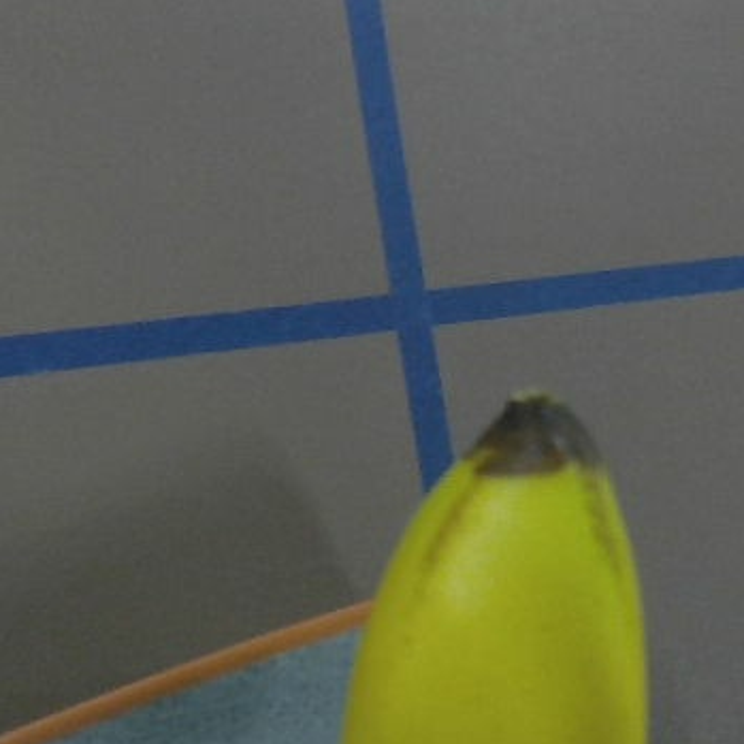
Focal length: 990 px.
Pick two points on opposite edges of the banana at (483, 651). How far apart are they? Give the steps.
Physical span ~ 4.2 cm
Edges: (363, 640), (645, 668)
Span in the image = sqrt((645 - 363)**2 + (668 - 640)**2) = 283 px
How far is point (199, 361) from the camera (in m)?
0.257
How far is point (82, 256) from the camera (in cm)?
25.1
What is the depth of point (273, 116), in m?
0.266
